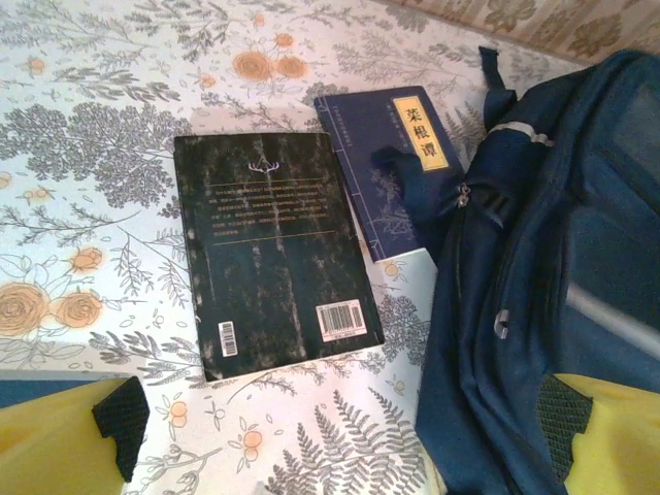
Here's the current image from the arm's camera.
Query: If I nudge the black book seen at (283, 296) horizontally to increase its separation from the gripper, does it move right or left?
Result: Left.
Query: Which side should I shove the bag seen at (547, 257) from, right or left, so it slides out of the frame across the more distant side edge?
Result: Right.
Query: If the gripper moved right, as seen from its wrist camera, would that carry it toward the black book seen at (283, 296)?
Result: No.
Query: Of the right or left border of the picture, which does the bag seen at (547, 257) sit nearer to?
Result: Right.
